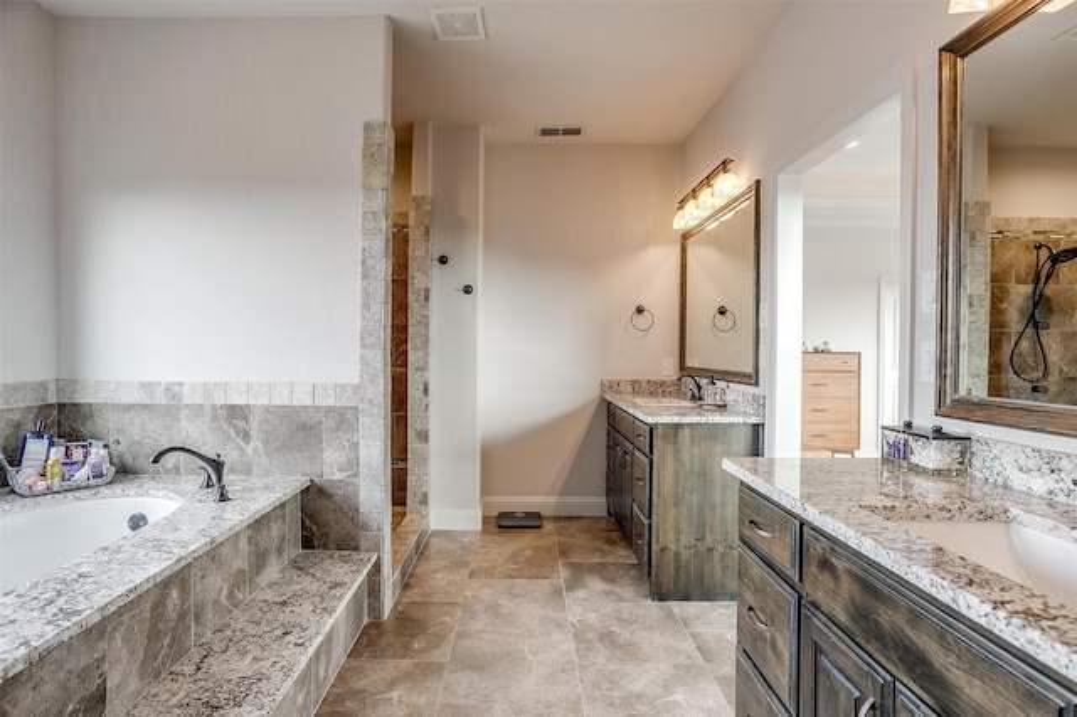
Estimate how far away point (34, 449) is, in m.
2.326
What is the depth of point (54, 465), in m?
2.318
